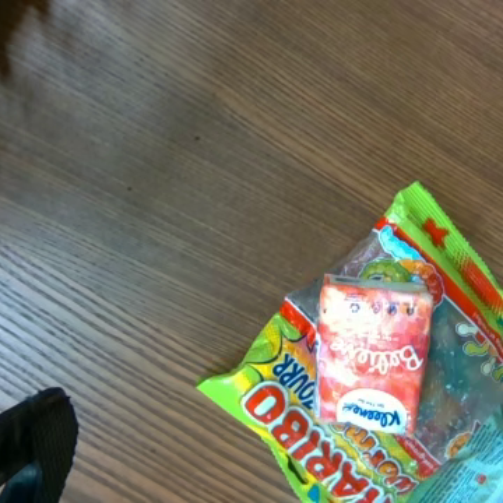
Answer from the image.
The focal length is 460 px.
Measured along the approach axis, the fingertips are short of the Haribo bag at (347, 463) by 10.2 centimetres.
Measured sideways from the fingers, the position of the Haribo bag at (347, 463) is 2.5 centimetres right.
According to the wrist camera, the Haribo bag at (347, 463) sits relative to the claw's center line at 14.2 centimetres down.
